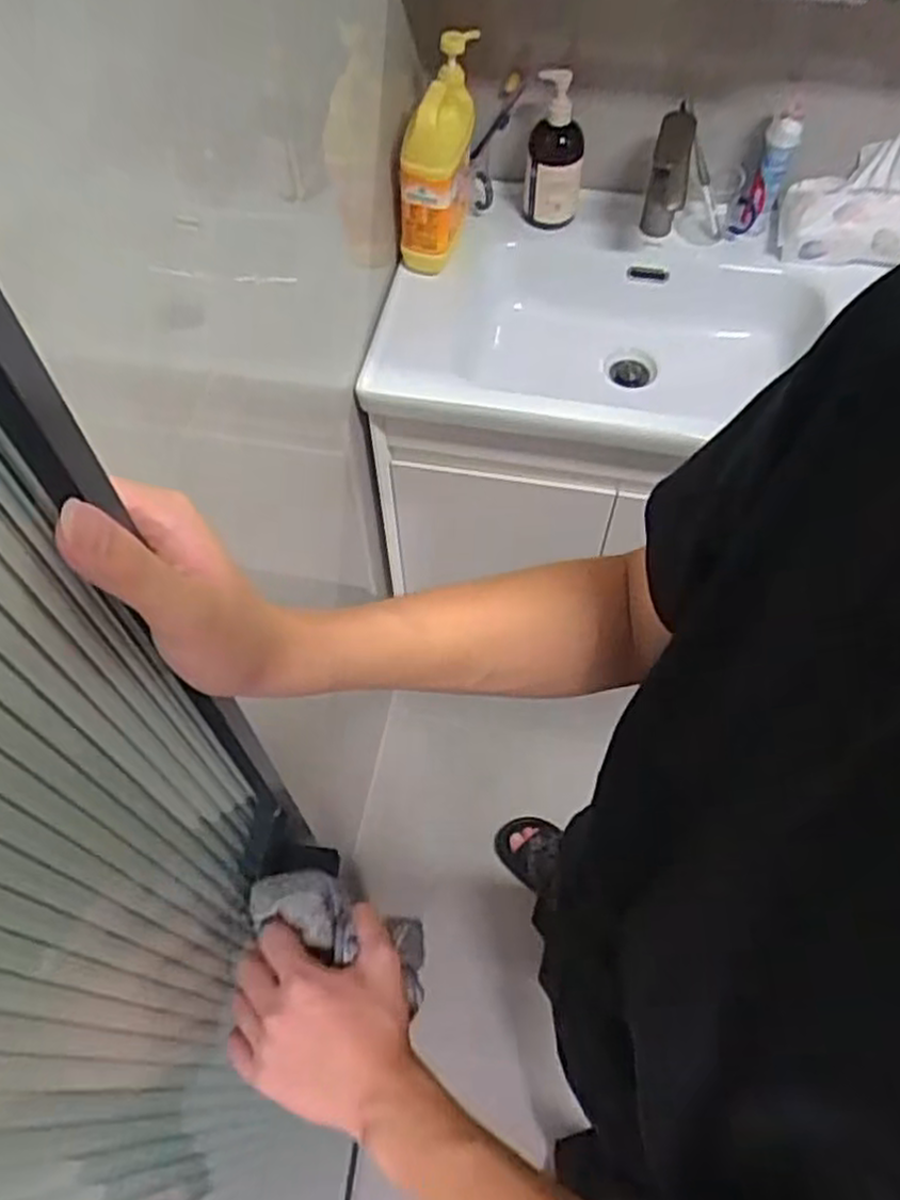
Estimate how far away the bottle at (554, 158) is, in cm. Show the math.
Opposite edges: (563, 68), (548, 229)
Real size ≈ 21.5 cm
Size in the image = √((563 - 548)² + (229 - 68)²) = 162 px
Focal length ≈ 800 px
Depth = focal length · real size / size in the image = 800 · 21.5 / 162 = 106.2 cm
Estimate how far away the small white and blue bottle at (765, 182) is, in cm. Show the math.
Opposite edges: (793, 112), (741, 236)
Real size ≈ 17.8 cm
Size in the image = √((793 - 741)² + (236 - 112)²) = 134 px
Depth = focal length · real size / size in the image = 800 · 17.8 / 134 = 106.3 cm
